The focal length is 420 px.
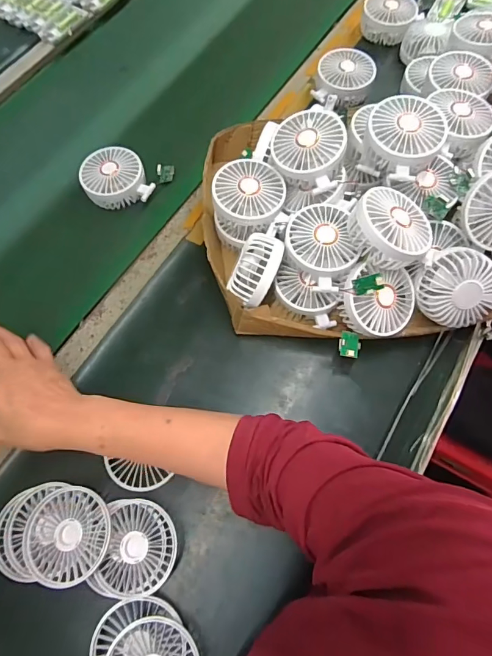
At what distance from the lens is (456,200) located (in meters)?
0.477

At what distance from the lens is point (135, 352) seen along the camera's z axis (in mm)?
502

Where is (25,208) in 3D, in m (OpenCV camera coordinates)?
(-0.329, -0.178, 0.620)

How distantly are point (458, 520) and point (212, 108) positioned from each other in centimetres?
68.2

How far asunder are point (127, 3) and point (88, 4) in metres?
0.070

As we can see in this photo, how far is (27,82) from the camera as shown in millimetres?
700

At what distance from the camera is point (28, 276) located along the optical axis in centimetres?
57.0

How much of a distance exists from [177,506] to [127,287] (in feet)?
0.904

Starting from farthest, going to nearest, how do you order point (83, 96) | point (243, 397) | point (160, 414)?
point (83, 96) > point (243, 397) > point (160, 414)

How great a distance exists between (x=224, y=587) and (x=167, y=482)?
4.71 inches

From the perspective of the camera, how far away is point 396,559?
213 mm

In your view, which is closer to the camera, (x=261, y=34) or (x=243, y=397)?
(x=243, y=397)

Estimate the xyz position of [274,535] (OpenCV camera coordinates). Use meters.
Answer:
(0.030, 0.216, 0.432)

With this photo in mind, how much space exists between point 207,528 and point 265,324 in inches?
9.08

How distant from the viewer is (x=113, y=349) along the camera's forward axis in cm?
49.7

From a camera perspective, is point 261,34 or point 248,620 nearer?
point 248,620

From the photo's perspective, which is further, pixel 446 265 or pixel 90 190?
pixel 90 190

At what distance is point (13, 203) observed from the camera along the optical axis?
619 mm

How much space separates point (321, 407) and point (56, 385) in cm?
29.3

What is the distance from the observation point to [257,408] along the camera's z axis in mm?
503

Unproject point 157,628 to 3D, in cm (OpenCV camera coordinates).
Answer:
(-8.5, 28.7, 39.8)

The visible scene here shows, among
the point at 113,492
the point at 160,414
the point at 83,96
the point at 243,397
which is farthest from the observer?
the point at 83,96

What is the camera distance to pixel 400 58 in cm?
67.4
